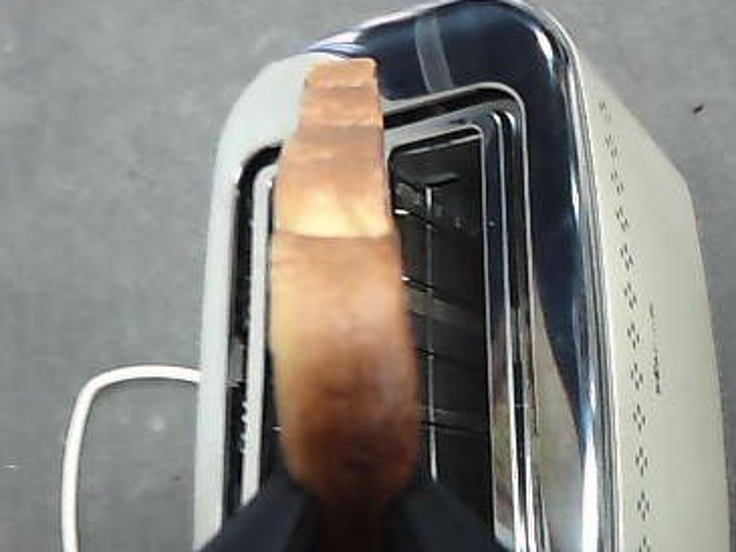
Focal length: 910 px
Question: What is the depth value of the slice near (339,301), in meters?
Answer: 0.106 meters

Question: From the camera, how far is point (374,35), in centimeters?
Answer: 33.8 centimeters

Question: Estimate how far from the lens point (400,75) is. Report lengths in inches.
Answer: 12.9 inches

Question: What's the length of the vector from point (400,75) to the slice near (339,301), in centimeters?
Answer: 23.3 centimeters

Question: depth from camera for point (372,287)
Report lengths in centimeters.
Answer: 10.7 centimeters

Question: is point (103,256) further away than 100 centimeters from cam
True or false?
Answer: false

